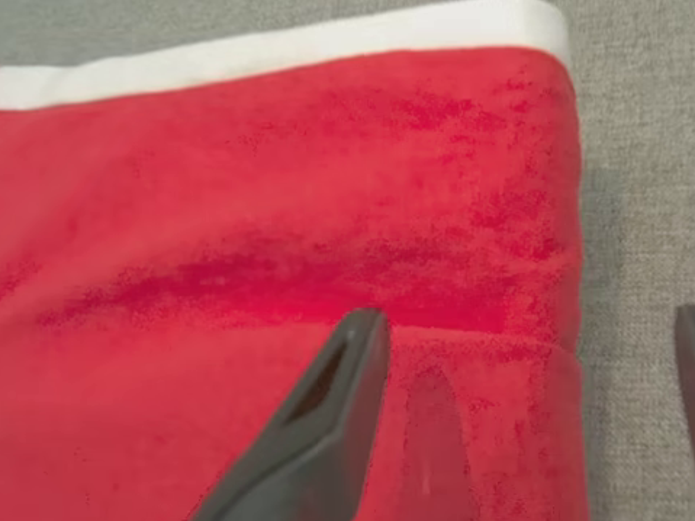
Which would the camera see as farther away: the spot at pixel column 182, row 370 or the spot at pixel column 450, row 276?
The spot at pixel column 182, row 370
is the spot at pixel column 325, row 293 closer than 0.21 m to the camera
Yes
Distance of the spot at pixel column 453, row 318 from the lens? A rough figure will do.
~0.13 m
